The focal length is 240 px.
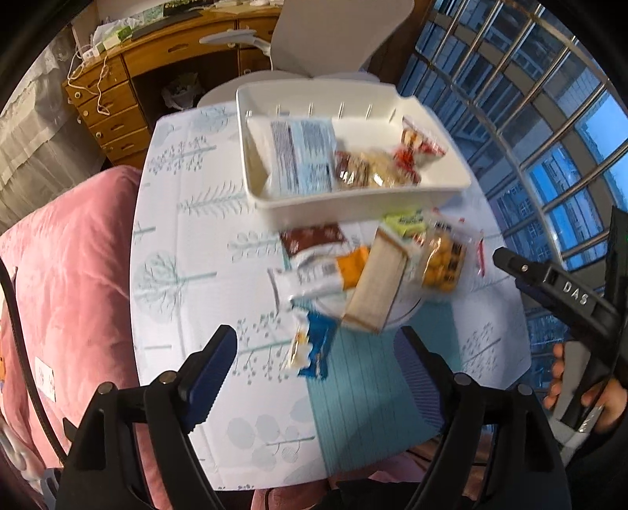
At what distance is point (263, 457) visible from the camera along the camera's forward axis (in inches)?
8.87

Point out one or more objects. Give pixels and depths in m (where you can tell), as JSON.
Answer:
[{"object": "white chair", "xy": [334, 35]}, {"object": "large window", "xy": [550, 130]}, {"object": "wooden desk", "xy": [130, 90]}, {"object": "white cable", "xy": [98, 90]}, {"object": "pink quilt", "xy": [66, 283]}, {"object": "round table", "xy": [176, 243], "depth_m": 0.294}]

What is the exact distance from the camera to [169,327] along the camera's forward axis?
0.853ft

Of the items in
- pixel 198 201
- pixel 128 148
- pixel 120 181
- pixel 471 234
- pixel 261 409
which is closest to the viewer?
pixel 261 409

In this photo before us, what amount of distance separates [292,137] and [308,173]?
0.06 meters

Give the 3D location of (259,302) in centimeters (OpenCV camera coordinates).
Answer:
(-6.4, 4.4, 28.6)

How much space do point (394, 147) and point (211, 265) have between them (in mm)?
380

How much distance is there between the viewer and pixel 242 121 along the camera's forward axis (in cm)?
26.6

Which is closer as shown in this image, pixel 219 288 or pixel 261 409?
pixel 261 409

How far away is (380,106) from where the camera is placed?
0.39 meters

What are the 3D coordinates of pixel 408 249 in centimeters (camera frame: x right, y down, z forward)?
(13.9, -2.4, 33.3)

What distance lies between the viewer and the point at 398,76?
68.3cm

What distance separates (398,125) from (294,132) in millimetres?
260

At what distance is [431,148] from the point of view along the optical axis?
12.78 inches

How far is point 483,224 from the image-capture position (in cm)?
37.6

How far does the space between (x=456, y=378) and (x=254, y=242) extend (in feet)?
0.92

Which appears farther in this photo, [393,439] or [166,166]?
[166,166]

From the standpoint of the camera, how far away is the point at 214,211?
0.32 metres
